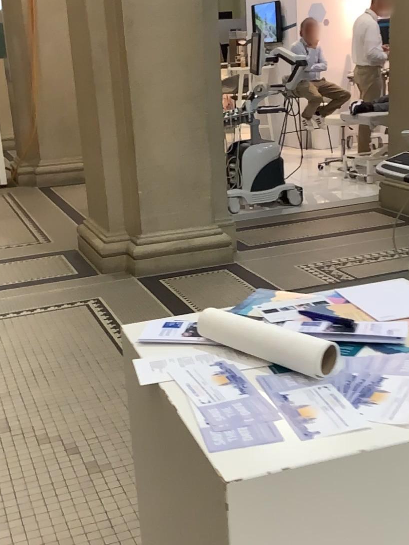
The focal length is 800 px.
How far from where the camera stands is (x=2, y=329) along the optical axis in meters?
4.46

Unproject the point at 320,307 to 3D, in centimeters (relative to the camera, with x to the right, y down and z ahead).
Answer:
(21, 6, 144)

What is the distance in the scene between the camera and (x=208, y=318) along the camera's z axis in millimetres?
1342

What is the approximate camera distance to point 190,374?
1245mm

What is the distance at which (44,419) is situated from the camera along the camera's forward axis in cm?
337

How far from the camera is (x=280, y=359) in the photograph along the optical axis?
122cm

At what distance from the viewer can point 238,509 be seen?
3.10 ft

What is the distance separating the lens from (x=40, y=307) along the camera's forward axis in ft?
15.7

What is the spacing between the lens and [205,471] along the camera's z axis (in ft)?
3.20

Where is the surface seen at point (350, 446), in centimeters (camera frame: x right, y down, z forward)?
(18, 21, 99)

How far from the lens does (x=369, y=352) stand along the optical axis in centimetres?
126
